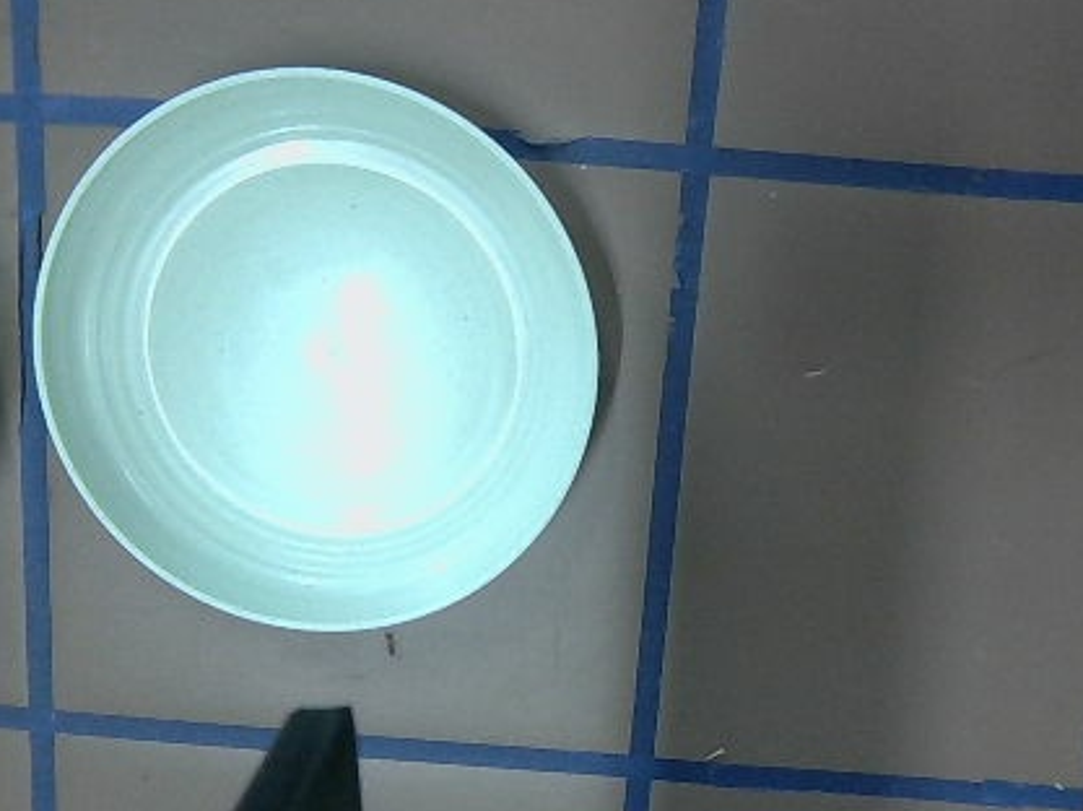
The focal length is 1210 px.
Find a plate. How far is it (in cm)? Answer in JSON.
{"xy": [315, 321], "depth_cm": 44.2}
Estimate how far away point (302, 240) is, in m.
0.435
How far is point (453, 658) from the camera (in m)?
0.476
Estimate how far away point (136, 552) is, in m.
0.438
